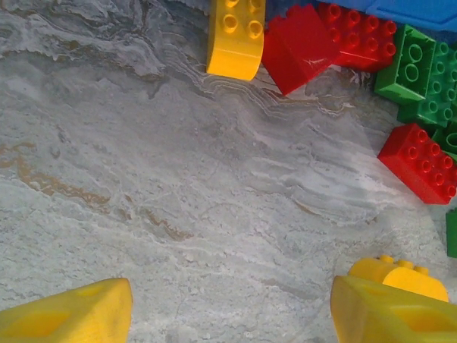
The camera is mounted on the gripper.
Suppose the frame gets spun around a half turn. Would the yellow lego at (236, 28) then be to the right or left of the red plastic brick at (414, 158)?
Right.

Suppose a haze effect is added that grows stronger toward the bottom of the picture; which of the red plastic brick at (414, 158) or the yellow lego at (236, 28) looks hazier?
The red plastic brick.

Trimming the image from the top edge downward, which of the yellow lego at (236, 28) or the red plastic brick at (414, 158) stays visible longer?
The red plastic brick.

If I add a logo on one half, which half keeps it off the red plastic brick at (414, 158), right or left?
Left.

